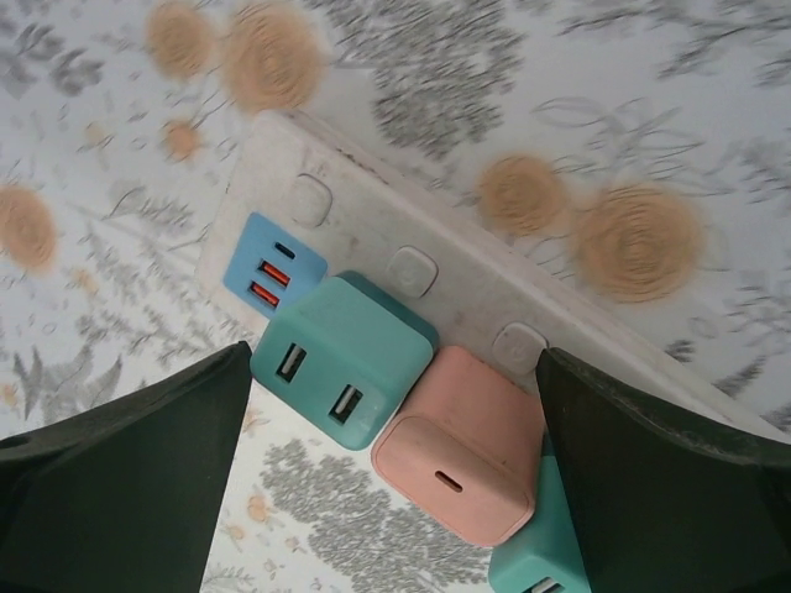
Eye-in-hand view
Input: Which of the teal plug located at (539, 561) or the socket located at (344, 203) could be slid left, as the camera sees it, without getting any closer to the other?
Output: the socket
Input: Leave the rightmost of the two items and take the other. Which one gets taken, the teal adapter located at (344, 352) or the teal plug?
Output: the teal adapter
